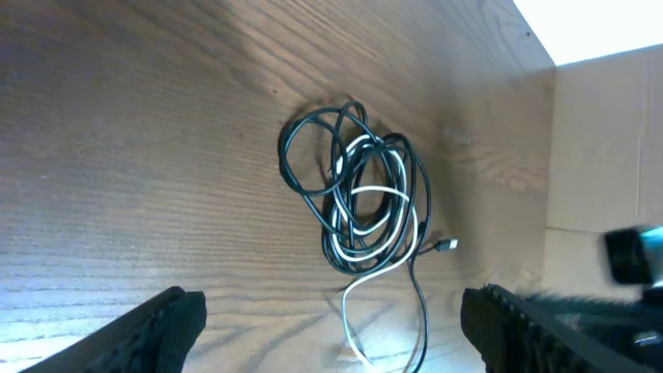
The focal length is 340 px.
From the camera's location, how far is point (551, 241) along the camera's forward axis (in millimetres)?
828

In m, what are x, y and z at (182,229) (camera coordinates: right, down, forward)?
(-0.101, 0.028, 0.223)

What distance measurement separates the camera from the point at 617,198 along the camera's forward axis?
2.461ft

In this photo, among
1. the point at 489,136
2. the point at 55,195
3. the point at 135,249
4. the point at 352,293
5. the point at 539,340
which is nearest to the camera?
the point at 539,340

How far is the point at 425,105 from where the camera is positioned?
0.426 metres

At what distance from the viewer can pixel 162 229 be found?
8.43 inches

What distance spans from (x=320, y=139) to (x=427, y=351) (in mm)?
334

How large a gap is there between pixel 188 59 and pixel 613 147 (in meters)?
0.918

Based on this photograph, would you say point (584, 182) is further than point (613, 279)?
Yes

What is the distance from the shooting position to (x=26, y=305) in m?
0.170

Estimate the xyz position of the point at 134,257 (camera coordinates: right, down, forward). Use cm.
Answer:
(-12.2, 4.3, 20.4)

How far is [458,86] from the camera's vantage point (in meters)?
0.488

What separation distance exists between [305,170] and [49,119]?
0.174 meters

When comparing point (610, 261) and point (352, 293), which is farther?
point (352, 293)

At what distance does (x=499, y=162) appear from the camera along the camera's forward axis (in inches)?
24.00

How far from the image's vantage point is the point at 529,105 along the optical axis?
2.371 ft

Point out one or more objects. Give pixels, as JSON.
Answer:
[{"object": "white cable", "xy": [374, 188]}]

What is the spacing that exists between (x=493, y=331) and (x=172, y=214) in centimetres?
19.9
